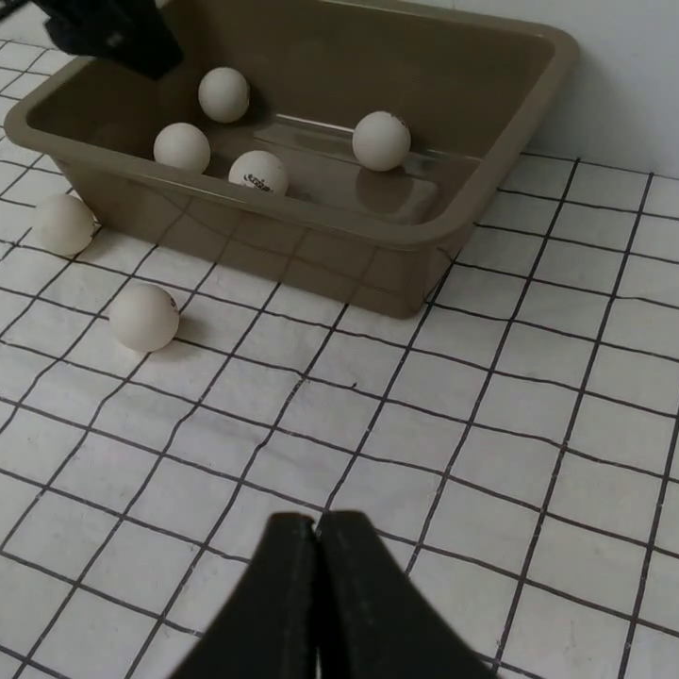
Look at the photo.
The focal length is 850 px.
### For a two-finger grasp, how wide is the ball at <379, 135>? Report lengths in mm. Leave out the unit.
40

